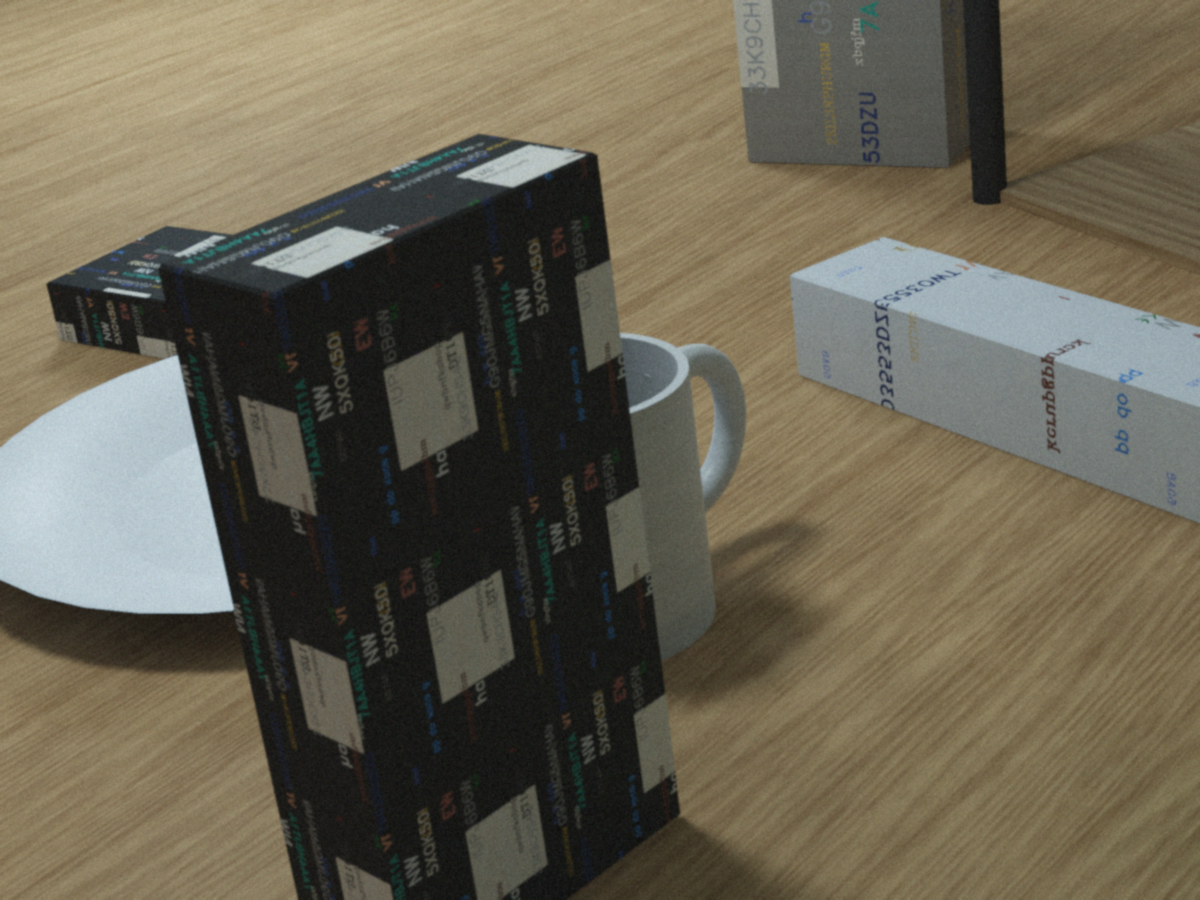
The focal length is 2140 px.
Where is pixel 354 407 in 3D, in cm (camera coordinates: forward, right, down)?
(43.4, -5.0, -0.9)

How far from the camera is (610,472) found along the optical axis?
19.55 inches

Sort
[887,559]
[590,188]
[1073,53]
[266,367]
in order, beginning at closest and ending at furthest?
1. [266,367]
2. [590,188]
3. [887,559]
4. [1073,53]

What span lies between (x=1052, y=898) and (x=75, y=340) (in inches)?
21.42

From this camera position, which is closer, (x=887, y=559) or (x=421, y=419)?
(x=421, y=419)

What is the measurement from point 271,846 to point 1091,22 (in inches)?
30.81

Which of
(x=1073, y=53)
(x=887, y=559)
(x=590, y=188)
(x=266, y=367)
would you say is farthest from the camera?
(x=1073, y=53)

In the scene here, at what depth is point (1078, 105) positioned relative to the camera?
103.8 cm

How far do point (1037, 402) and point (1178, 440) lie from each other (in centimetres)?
5.7

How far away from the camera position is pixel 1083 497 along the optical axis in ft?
2.21

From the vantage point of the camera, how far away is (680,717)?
0.59m

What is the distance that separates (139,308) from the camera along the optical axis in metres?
0.87

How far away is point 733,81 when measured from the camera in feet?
3.77

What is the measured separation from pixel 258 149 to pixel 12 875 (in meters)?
0.64

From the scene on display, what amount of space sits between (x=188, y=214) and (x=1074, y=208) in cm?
43.0

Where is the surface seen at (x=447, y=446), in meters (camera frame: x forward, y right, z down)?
(0.456, -0.032, -0.001)

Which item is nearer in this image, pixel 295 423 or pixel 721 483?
pixel 295 423

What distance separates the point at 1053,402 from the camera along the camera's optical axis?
682 millimetres

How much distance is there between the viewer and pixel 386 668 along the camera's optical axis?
1.499 ft

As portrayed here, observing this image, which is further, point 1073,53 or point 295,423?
point 1073,53

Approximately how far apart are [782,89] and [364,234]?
1.917ft

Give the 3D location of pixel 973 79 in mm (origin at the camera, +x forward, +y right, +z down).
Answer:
(905, 158, -156)

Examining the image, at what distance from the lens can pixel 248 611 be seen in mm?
467
